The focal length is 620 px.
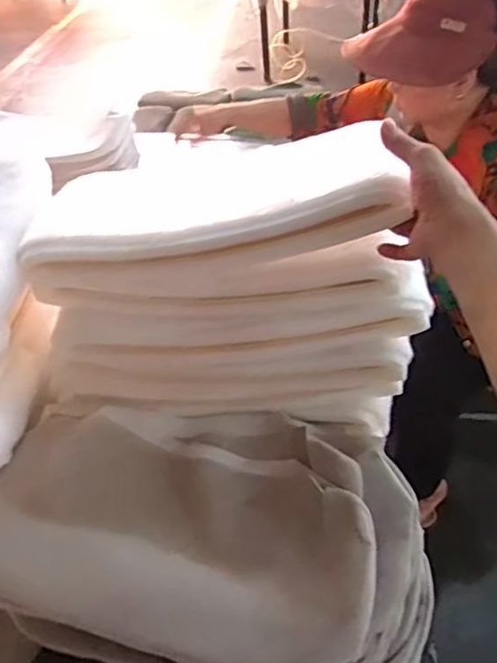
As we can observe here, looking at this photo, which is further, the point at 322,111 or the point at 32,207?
the point at 322,111

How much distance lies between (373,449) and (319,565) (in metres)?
0.157

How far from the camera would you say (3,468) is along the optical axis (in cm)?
74.3

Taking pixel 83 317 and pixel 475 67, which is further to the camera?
pixel 475 67

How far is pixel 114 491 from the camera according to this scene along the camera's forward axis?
749 millimetres

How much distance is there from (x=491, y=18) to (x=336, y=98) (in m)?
0.400

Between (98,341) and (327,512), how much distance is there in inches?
13.79

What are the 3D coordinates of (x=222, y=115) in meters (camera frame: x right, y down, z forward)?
(-0.061, -0.500, 1.394)

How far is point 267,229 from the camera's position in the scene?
26.88 inches

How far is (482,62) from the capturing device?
1.039 metres

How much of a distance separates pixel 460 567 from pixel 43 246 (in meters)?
1.475

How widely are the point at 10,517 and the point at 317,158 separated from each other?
0.539 m

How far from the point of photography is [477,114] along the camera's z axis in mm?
1099

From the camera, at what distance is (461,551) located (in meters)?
1.697

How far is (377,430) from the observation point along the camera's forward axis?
2.714 feet

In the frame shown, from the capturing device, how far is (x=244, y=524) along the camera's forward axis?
0.708m

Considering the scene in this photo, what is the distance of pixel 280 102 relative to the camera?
1.374 meters

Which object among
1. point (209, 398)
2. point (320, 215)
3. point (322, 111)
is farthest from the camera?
point (322, 111)

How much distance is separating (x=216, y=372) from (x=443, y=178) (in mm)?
394

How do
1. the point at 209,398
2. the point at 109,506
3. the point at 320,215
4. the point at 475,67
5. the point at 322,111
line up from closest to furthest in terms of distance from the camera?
the point at 320,215, the point at 109,506, the point at 209,398, the point at 475,67, the point at 322,111

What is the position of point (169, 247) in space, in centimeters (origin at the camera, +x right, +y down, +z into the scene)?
(-9.0, -9.9, 70.4)

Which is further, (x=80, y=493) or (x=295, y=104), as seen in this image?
(x=295, y=104)

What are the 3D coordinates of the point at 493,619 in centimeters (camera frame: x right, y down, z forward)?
(51.4, 59.7, 135.2)
